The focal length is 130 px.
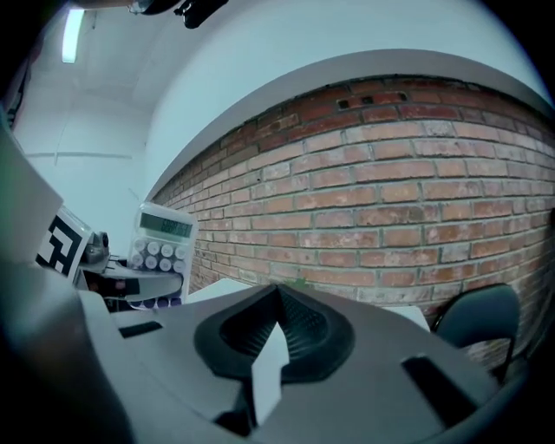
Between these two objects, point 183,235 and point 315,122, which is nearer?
point 183,235

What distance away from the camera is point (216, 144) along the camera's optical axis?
23.09 inches

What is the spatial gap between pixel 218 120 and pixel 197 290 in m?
1.09

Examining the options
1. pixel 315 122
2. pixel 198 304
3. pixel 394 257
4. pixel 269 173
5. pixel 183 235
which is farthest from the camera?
pixel 269 173

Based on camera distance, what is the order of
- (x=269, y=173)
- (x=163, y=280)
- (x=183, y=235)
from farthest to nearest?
1. (x=269, y=173)
2. (x=183, y=235)
3. (x=163, y=280)

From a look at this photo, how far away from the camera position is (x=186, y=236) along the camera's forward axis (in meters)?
0.16

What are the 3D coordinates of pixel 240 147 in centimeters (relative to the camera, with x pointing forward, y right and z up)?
(50.3, -15.8, 30.8)

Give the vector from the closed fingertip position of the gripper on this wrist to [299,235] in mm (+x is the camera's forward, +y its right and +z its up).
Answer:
(300, 75, 6)

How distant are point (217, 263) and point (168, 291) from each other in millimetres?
578

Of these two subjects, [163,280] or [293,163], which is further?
[293,163]

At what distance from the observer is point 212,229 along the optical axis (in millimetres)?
647

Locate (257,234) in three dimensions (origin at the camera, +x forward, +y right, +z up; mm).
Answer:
(492, -79, -54)

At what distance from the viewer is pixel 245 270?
1.777 feet

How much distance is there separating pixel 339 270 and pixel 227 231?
48.2 centimetres

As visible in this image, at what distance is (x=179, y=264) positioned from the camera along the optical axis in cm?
15.1

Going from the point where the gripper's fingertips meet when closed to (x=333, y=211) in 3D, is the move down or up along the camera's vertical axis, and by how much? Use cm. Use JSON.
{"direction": "up", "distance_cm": 7.9}

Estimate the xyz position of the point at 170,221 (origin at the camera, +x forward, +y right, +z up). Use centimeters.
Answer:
(14.8, -14.5, -0.2)

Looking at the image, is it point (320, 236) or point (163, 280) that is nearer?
point (163, 280)

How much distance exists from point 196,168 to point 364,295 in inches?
39.66

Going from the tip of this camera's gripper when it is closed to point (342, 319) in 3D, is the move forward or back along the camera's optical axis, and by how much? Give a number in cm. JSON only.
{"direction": "back", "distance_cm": 5.2}

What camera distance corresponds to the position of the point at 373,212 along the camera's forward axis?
297mm

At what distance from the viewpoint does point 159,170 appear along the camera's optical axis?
2.453 feet

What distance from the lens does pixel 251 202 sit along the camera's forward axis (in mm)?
493

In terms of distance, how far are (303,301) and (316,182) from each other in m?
0.35

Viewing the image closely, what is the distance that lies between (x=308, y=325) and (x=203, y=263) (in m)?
0.85

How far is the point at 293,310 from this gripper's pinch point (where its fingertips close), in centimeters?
3.2

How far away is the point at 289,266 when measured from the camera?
434 mm
